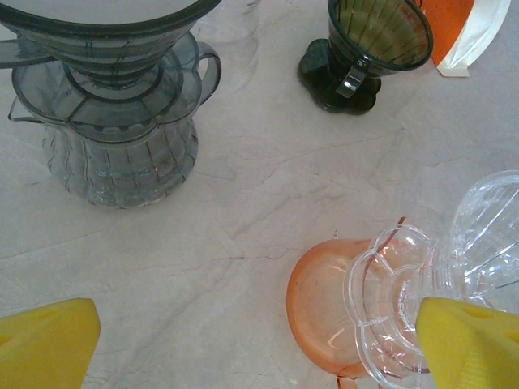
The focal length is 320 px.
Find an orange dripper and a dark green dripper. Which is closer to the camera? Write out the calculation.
Orange dripper: pixel (324, 304), depth ≈ 26.0 cm
Dark green dripper: pixel (375, 44), depth ≈ 32.8 cm
Compare the depths: 26.0 < 32.8
Closer: orange dripper
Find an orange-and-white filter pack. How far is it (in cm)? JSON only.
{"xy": [464, 31], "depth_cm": 37.4}
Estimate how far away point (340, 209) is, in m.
0.30
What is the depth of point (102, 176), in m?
0.20
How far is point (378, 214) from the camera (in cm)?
30.7
